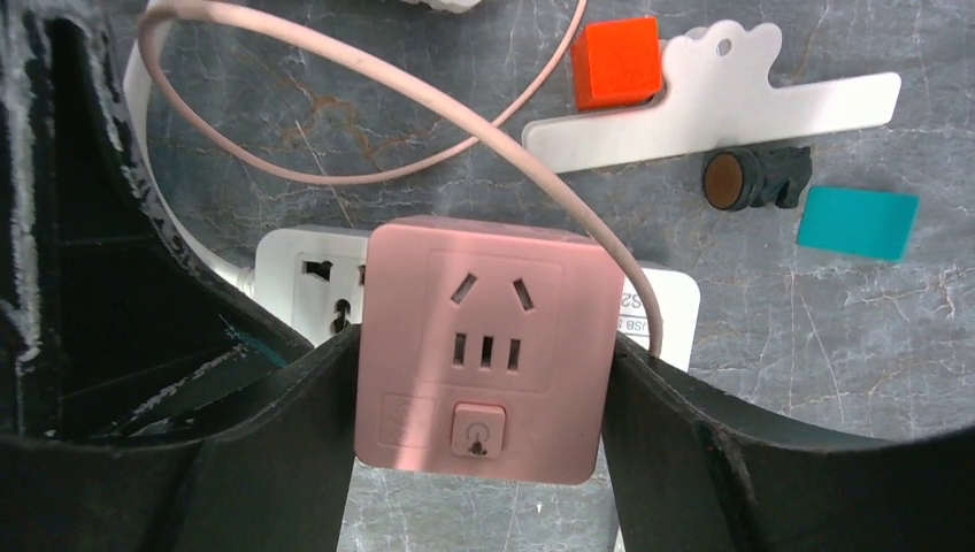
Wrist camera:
**Seen from the camera, is the motion right or left when the hand shifts sideways from where the pink cube plug is to where the white socket strip is?
A. left B. right**
A

**Which wording, farther from or closer to, turns 'the white socket strip is ___ the lens than the pink cube plug' into an incorrect statement?
A. farther from B. closer to**
B

**If a visual-servo error is the white socket strip's pixel position minus the orange cube at (616, 60)'s, does the x part of that error point left or right?
A. left B. right**
A

**Is it false that the pink cube plug is closer to the camera than the orange cube at (616, 60)?
A. no B. yes**
A

